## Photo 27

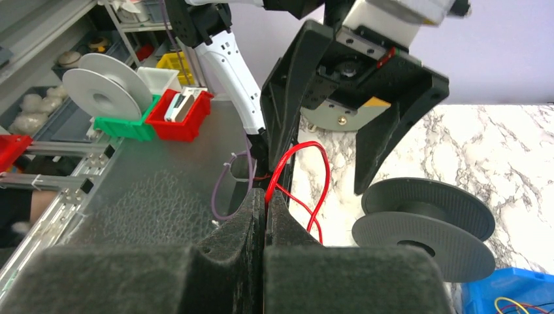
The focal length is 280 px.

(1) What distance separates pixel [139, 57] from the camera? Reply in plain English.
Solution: From where the picture was taken, pixel [139, 57] is about 2.541 m away.
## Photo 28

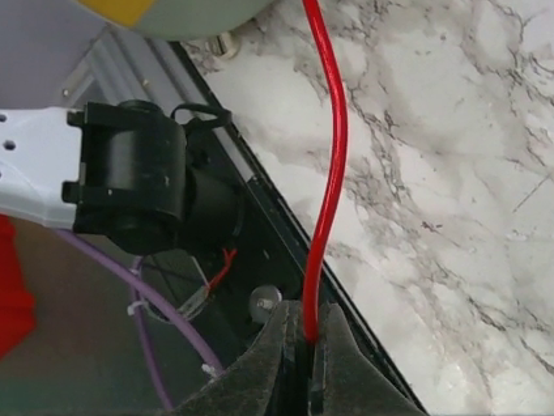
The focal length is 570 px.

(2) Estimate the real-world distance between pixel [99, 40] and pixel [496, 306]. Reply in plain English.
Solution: Pixel [99, 40] and pixel [496, 306] are 0.509 m apart.
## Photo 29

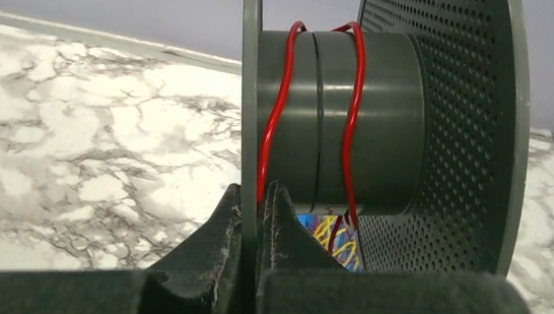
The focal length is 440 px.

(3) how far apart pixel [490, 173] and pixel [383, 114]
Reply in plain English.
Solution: In the real scene, pixel [490, 173] and pixel [383, 114] are separated by 0.047 m, point to point.
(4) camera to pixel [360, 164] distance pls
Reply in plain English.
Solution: The distance from the camera to pixel [360, 164] comes out to 0.157 m.
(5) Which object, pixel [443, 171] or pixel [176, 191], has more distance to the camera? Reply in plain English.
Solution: Ranking pixel [443, 171] and pixel [176, 191] by depth, the farther comes out as pixel [176, 191].
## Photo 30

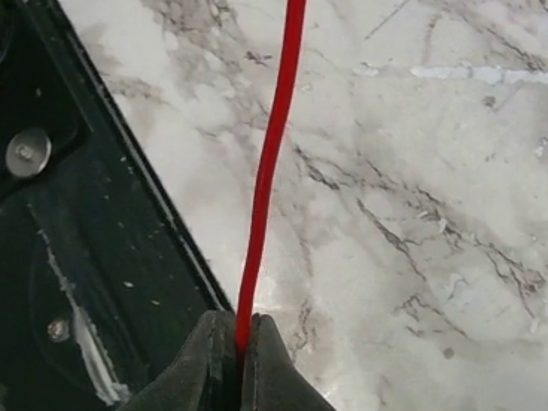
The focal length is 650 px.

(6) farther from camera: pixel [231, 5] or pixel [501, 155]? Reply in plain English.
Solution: Between pixel [501, 155] and pixel [231, 5], the one that lies farther from the camera is pixel [231, 5].
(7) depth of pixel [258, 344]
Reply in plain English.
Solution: Pixel [258, 344] has a depth from the camera of 0.117 m.
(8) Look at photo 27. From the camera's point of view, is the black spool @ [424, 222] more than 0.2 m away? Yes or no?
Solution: yes
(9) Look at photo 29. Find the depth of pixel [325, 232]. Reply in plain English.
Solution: The depth of pixel [325, 232] is 0.592 m.
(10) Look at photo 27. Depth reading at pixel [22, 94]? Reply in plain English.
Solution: Pixel [22, 94] sits 2.004 m from the camera.
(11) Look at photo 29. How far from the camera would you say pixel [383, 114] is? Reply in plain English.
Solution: From where the picture was taken, pixel [383, 114] is about 0.152 m away.
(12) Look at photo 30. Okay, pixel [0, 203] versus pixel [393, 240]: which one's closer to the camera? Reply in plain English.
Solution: Of pixel [0, 203] and pixel [393, 240], the camera is closer to pixel [393, 240].
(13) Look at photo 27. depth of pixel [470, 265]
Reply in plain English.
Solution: The z-distance from the camera to pixel [470, 265] is 0.401 m.
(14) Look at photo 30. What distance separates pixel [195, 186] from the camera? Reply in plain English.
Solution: Looking through the camera, pixel [195, 186] is about 0.324 m away.
